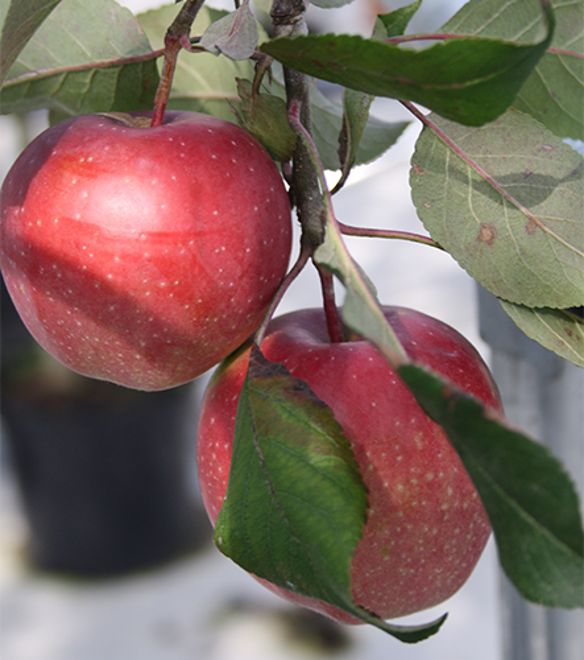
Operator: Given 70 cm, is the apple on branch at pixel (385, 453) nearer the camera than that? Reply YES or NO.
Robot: YES
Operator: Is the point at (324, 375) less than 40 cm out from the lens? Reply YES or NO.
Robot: YES
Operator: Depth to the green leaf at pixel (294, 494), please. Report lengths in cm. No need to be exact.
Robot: 27
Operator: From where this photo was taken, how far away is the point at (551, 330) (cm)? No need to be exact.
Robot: 30
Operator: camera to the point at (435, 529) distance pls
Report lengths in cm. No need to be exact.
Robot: 31
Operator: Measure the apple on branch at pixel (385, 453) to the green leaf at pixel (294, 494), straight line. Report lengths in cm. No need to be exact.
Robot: 4
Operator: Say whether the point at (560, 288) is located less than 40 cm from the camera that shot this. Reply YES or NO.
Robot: YES
